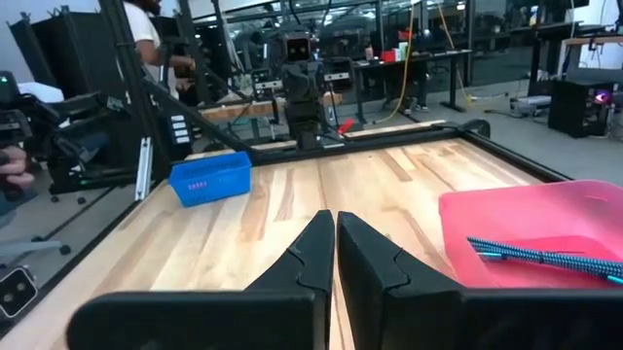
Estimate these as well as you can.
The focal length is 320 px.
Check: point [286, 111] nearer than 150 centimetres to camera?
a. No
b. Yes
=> b.
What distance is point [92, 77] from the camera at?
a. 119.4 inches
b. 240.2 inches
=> a.
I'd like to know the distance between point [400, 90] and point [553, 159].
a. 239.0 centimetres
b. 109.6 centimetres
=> a.
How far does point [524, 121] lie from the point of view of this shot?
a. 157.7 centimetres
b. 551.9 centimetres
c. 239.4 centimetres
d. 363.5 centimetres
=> d.
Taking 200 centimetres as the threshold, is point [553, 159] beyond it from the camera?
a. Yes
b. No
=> a.
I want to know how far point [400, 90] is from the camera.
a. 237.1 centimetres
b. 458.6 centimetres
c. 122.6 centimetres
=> b.
